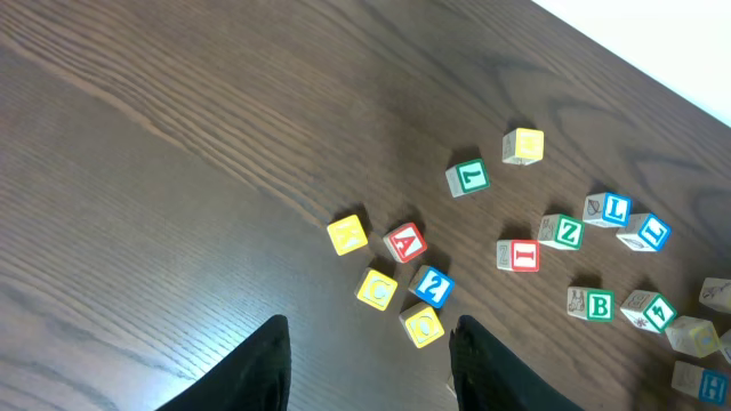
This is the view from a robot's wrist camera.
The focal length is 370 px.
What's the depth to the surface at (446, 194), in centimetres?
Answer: Approximately 39.5 cm
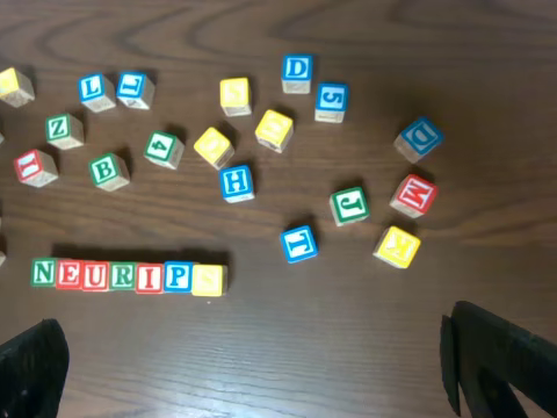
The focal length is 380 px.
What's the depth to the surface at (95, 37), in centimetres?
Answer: Approximately 46.0 cm
